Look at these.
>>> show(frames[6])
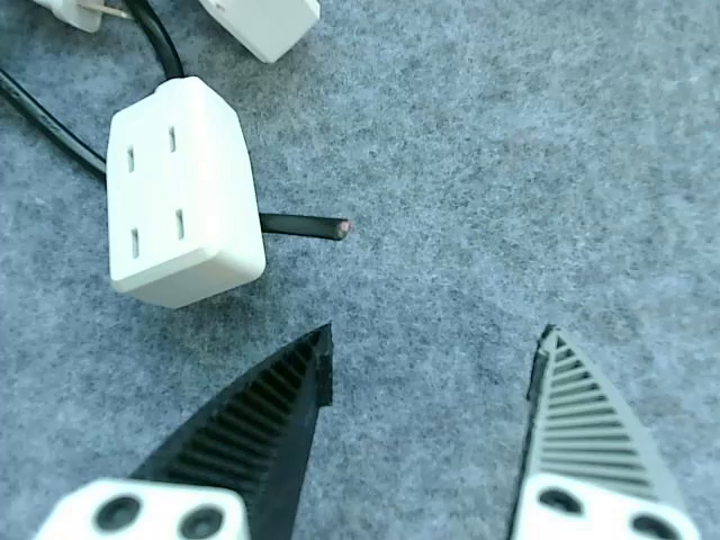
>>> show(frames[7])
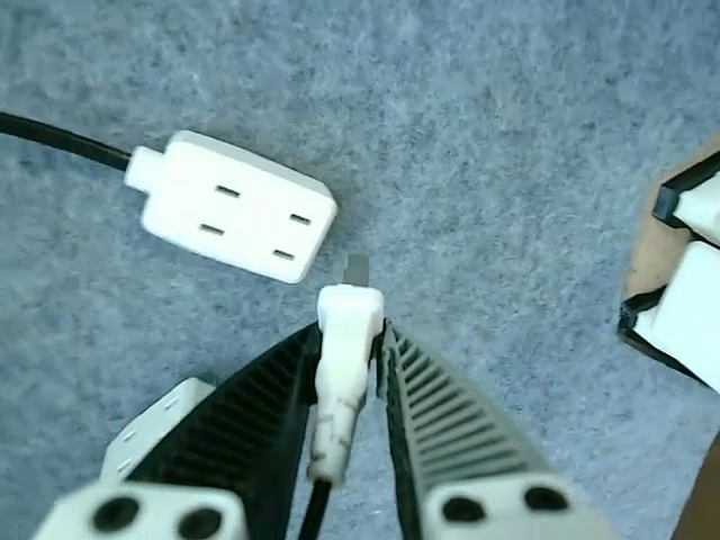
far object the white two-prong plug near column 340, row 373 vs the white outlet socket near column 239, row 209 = The white outlet socket
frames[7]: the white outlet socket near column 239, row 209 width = 32 mm
